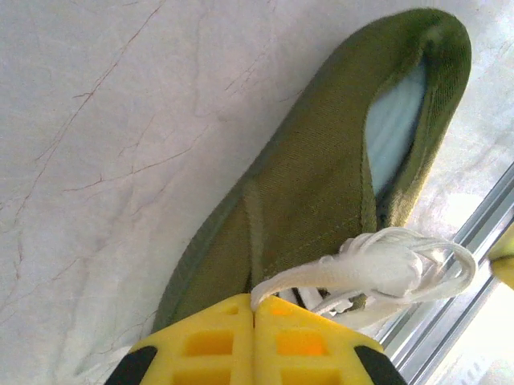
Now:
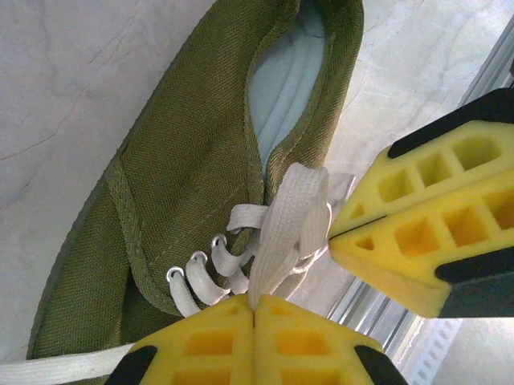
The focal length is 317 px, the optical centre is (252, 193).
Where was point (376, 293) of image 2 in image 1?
[422, 317]
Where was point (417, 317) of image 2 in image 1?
[456, 344]
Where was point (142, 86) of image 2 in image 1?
[262, 113]
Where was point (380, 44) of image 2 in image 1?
hidden
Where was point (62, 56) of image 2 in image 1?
[205, 84]
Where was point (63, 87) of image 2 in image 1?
[201, 110]
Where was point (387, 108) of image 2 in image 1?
[459, 148]
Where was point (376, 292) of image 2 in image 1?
[422, 317]
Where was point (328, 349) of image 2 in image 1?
on the gripper
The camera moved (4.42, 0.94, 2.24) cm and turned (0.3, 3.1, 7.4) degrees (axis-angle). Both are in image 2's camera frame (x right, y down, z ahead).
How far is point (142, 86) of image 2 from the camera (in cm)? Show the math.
Same point in image 1: (262, 113)
Lens distortion: small
With the camera's turn undone = (262, 113) rotated by (-0.3, -3.1, -7.4) degrees = (235, 115)
Parallax in x = 235 − 142 = 93 px
Pixels from centre = 235 − 252 = -17 px
Depth = (focal length × move right − pixels from centre × move ahead) ÷ parallax = (317 × 4.42 − (-17) × 2.24) ÷ 93 = (1401.14 − (-38.08)) ÷ 93 = 1439.22 ÷ 93 = 15.5 cm
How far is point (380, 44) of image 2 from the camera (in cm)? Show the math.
Same point in image 1: hidden, so can't triangulate
Depth ≈ 22.7 cm
